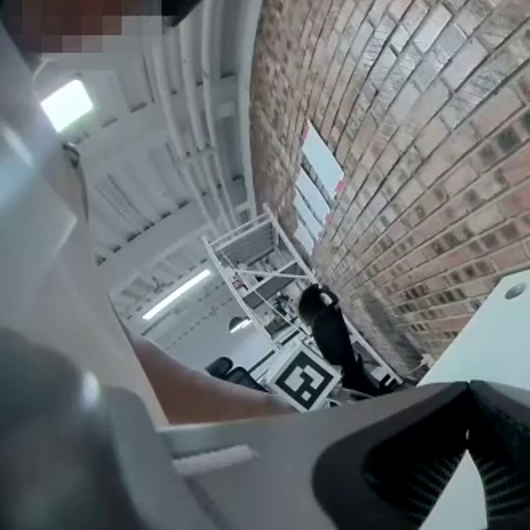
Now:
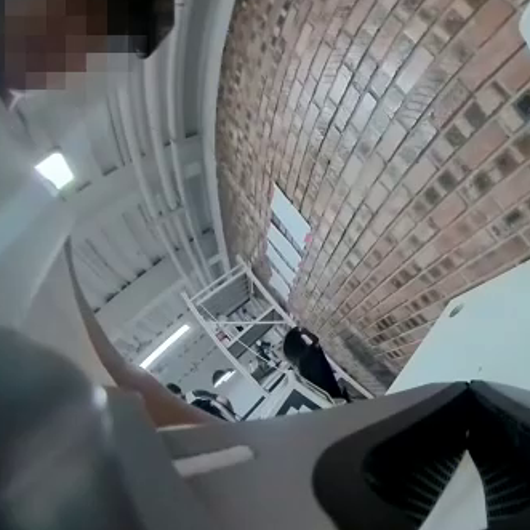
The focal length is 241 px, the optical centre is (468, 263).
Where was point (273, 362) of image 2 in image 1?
[288, 317]
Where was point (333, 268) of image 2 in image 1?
[365, 223]
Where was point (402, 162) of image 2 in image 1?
[475, 93]
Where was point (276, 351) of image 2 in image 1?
[293, 306]
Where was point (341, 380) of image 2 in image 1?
[357, 343]
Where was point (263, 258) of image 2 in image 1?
[290, 208]
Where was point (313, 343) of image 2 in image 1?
[332, 303]
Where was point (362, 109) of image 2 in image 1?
[430, 26]
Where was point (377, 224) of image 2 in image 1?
[426, 173]
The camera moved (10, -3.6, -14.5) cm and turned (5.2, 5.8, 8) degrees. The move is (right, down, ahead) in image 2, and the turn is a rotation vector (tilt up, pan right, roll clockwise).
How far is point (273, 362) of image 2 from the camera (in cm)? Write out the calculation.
Same point in image 1: (288, 317)
Lens distortion: too large to triangulate
Estimated depth ≈ 178.8 cm
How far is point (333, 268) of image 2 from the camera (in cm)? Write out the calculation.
Same point in image 1: (365, 223)
Lens distortion: too large to triangulate
Estimated depth ≈ 107.2 cm
